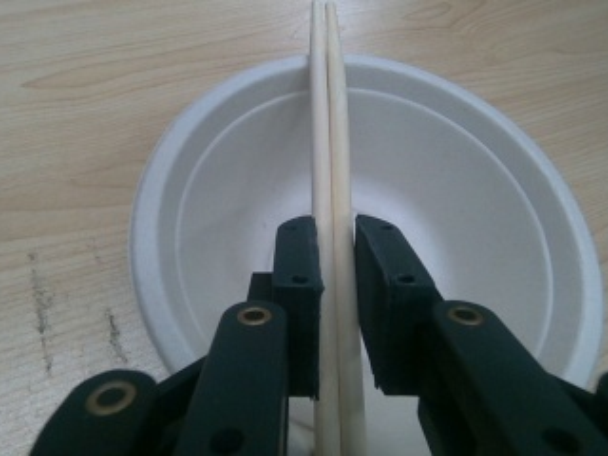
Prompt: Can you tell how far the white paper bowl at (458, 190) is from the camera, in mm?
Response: Its depth is about 157 mm.

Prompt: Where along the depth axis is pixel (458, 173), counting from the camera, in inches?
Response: Estimated at 6.1 in.

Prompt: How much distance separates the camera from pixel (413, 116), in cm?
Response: About 15.3 cm.

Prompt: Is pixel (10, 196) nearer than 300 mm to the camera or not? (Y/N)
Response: Y

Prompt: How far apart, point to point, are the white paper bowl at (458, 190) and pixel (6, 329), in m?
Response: That's roughly 0.165 m.

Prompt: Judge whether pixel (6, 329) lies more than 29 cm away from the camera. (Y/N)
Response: N

